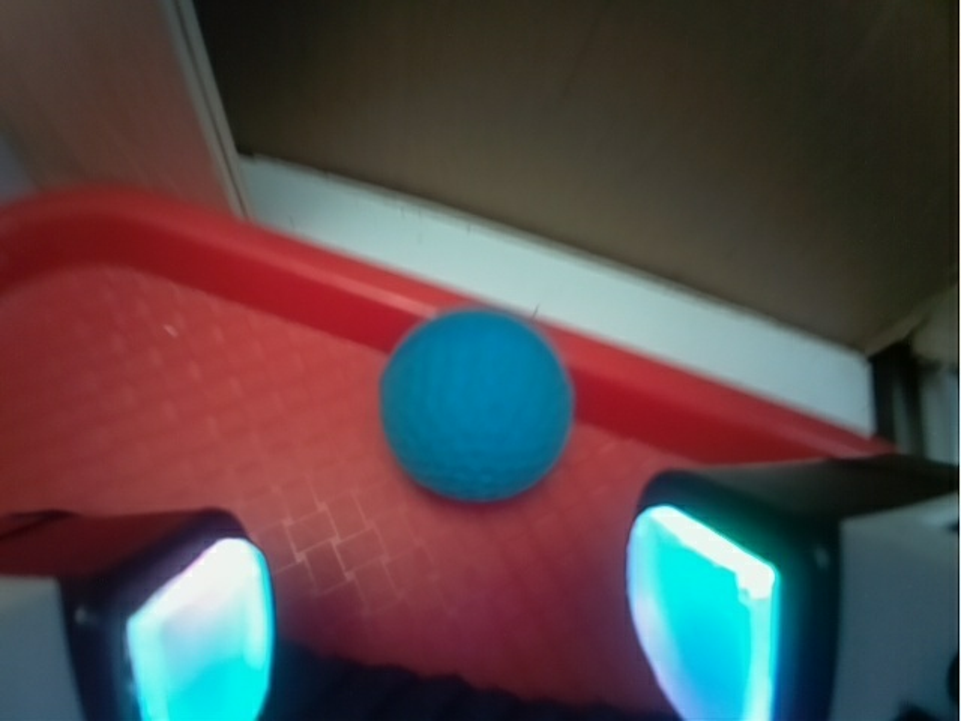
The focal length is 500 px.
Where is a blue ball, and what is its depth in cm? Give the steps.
Position in the image: (475, 386)
Opposite edges: (476, 310), (476, 500)
Span in the image = 500 − 310 = 190 px
Actual span ≈ 3.6 cm
Depth = focal length × actual span ÷ span in the image = 500 × 3.6 ÷ 190 = 9.5 cm
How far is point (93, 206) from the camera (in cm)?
11.5
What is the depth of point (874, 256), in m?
0.128
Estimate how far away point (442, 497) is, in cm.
11.1
